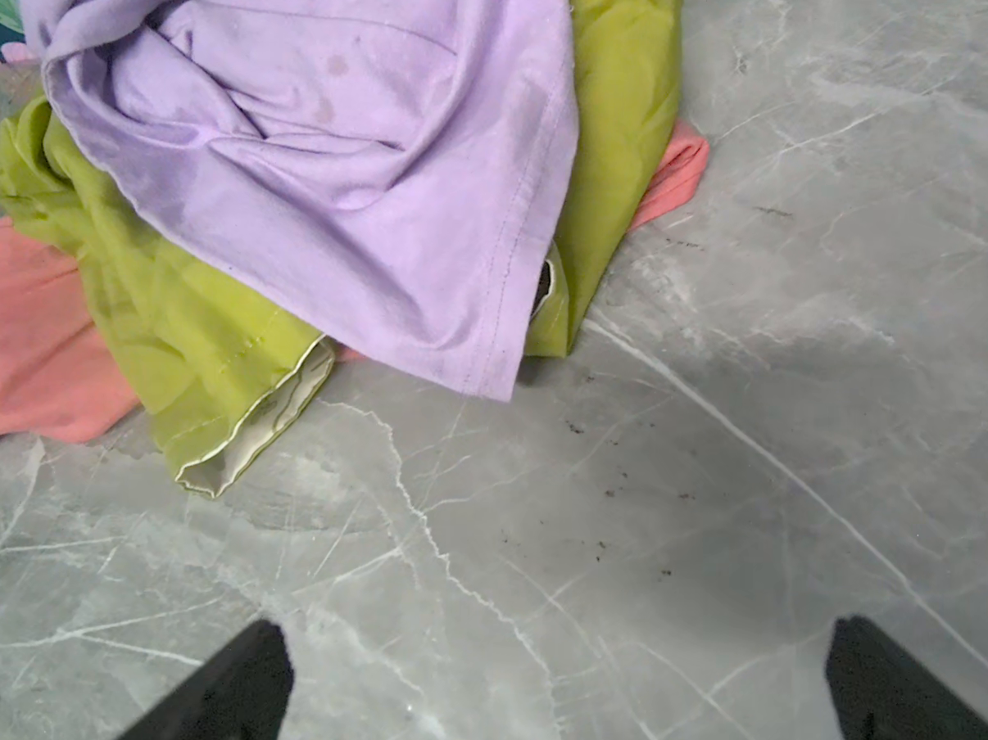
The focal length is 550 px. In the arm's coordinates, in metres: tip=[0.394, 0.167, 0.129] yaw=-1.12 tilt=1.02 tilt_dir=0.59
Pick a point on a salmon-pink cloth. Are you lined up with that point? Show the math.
Salmon-pink cloth: pixel (8, 365)
Spot straight below the gripper: (624, 663)
Gap right in the image ≈ -0.274 m
Gap up in the image ≈ 0.117 m
Image right, in the arm's axes = (cos(yaw), sin(yaw)) = (cos(-1.12), sin(-1.12)) = (0.436, -0.900)
Image up, in the arm's axes = (-sin(yaw), cos(yaw)) = (0.900, 0.436)
Move = gap right × image right + gap up × image up = -0.274 × (0.436, -0.900) + 0.117 × (0.900, 0.436) = (-0.014, 0.298) m
Goal = tip + move = (0.394, 0.167) + (-0.014, 0.298) = (0.380, 0.465) m
Length of the move = √((-0.014)² + 0.298²) = 0.298 m
Lined up (within 0.02 m)? 0.298 ≥ 0.02, so no
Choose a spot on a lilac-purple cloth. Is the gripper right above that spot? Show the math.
Lilac-purple cloth: pixel (303, 42)
Spot straight below the gripper: (624, 663)
Gap right in the image ≈ -0.111 m
Gap up in the image ≈ 0.220 m
Image right, in the arm's axes = (cos(yaw), sin(yaw)) = (cos(-1.12), sin(-1.12)) = (0.436, -0.900)
Image up, in the arm's axes = (-sin(yaw), cos(yaw)) = (0.900, 0.436)
Move = gap right × image right + gap up × image up = -0.111 × (0.436, -0.900) + 0.220 × (0.900, 0.436) = (0.150, 0.196) m
Goal = tip + move = (0.394, 0.167) + (0.150, 0.196) = (0.544, 0.363) m
Length of the move = √(0.150² + 0.196²) = 0.247 m
Lined up (within 0.02 m)? 0.247 ≥ 0.02, so no
